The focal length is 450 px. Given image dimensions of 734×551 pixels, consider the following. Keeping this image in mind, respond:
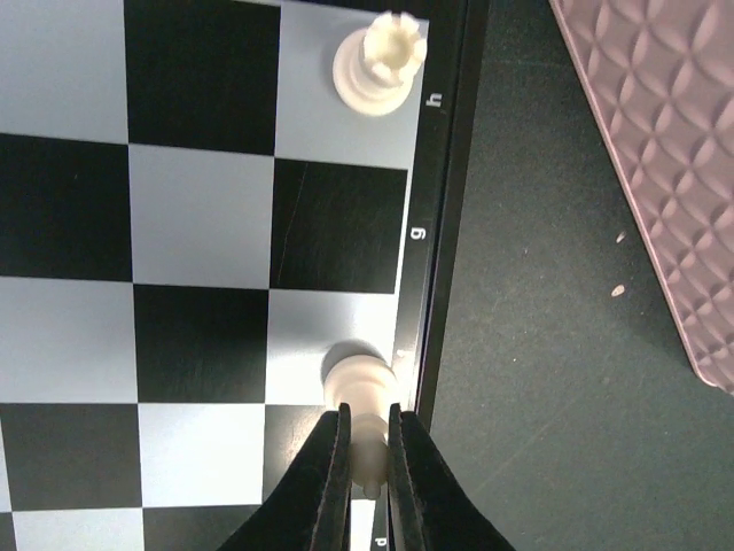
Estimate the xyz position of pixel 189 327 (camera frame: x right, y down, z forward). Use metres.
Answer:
(-0.044, 0.012, 0.110)

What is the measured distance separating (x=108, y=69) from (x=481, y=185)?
0.312ft

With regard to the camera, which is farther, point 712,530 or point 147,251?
point 712,530

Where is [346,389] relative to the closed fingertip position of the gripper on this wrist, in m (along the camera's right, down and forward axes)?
(-0.006, -0.006, 0.013)

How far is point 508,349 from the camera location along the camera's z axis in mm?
144

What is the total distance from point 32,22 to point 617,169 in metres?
0.148

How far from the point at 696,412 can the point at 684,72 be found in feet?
0.419

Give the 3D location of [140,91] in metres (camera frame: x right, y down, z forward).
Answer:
(-0.049, -0.040, 0.095)

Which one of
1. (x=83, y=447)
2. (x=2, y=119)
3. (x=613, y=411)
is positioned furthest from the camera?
(x=613, y=411)

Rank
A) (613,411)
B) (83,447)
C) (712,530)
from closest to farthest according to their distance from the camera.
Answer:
(83,447) < (613,411) < (712,530)

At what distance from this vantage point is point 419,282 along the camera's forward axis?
0.116 m

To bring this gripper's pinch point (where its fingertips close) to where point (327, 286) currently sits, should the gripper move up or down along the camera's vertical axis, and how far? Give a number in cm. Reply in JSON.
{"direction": "up", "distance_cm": 3.1}

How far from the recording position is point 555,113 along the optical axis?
0.126 m

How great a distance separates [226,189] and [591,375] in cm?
13.0

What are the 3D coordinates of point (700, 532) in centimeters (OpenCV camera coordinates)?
(13.3, 10.2, 18.0)

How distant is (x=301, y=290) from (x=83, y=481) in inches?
3.02

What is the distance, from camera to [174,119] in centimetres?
9.8

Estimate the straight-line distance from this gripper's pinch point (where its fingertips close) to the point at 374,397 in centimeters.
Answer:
1.2

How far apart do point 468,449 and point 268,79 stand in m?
0.128

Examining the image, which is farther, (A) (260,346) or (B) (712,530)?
(B) (712,530)

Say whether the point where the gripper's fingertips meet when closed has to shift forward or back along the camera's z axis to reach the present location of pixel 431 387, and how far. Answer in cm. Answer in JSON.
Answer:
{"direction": "forward", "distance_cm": 3.1}

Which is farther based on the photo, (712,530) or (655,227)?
(712,530)

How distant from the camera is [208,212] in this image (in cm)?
10.4

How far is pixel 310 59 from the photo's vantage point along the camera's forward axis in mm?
98

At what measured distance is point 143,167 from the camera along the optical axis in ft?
0.325

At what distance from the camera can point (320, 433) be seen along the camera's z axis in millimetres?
78

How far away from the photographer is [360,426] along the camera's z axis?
0.095m
